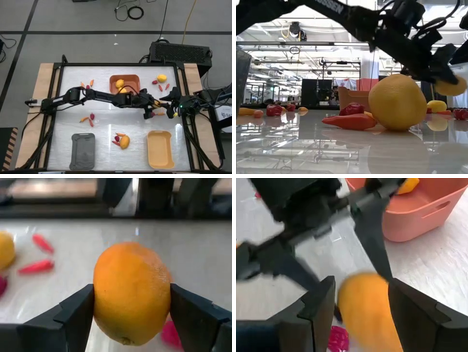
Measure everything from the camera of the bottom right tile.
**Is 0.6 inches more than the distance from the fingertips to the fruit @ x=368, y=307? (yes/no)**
no

